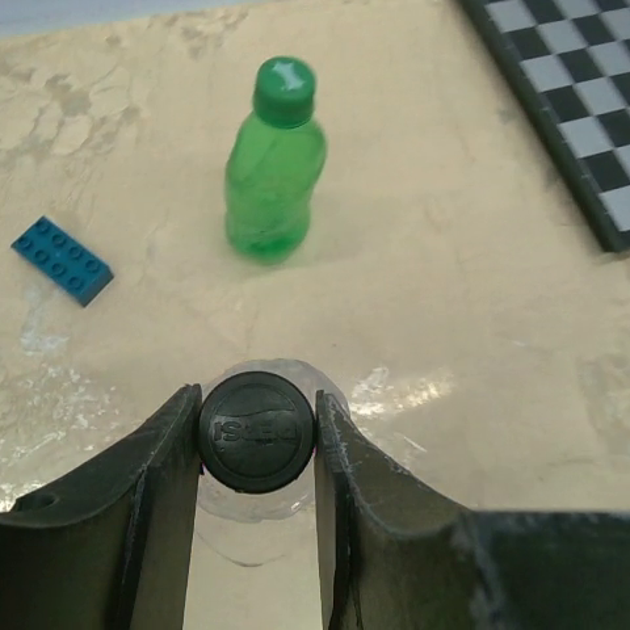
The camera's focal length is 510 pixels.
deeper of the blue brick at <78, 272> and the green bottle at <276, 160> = the blue brick
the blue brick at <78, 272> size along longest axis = 6.6 centimetres
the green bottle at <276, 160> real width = 5.3 centimetres
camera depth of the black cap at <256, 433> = 12.8 centimetres
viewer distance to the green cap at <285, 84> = 24.4 centimetres
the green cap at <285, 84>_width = 2.9 centimetres
